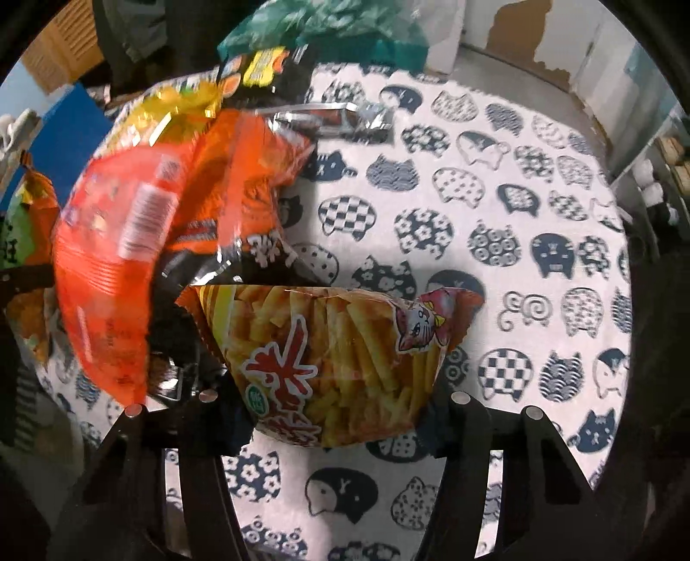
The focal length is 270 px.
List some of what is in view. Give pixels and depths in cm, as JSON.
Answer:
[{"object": "cat-print tablecloth", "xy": [496, 207], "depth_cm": 16.8}]

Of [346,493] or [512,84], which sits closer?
[346,493]

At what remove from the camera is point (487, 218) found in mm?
168

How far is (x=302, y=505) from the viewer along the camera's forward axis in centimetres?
10.6

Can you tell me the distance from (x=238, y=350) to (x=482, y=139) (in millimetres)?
238

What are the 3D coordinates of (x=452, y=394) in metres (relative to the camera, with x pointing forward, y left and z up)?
(0.079, -0.041, -0.040)

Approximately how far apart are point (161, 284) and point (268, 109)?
6.98 inches

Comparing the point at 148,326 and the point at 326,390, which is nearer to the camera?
the point at 326,390

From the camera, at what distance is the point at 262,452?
125mm

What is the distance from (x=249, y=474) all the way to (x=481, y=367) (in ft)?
0.497

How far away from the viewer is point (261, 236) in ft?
0.341

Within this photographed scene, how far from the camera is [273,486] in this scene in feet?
0.372

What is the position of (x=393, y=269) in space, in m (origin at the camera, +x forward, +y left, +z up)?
(0.167, -0.038, 0.006)

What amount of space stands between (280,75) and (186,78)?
176mm

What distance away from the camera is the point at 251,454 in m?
0.124

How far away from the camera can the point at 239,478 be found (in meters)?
0.115

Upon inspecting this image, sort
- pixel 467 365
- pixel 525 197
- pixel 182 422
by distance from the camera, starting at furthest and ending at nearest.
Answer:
pixel 525 197
pixel 467 365
pixel 182 422

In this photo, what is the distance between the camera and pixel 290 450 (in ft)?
0.415
